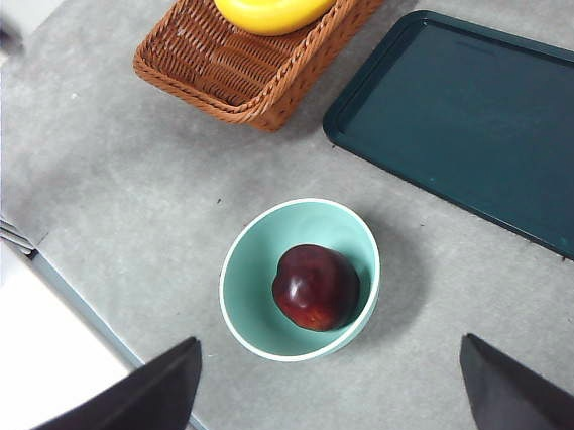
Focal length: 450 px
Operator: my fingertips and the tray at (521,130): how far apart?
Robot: Roughly 313 mm.
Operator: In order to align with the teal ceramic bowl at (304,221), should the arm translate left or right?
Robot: I'd say left.
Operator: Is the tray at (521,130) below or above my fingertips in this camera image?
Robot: The tray at (521,130) appears above the fingertips in the camera image.
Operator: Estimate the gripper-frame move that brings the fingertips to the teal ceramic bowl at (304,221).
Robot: Shift 22 mm left, 45 mm down and 239 mm forward.
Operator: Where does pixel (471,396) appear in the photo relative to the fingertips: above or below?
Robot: Pixel (471,396) appears below the fingertips in the photo.
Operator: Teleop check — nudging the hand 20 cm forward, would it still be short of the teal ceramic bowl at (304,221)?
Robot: yes
